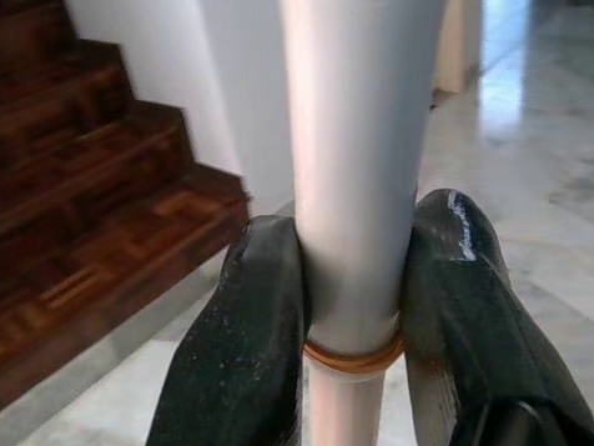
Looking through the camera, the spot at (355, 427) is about 12 centimetres away.
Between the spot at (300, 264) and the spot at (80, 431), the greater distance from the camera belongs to the spot at (80, 431).
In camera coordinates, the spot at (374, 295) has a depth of 9 centimetres.
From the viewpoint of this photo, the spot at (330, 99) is 7 centimetres away.
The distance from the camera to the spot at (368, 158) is 7 centimetres.
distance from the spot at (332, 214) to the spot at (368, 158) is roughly 1 centimetre
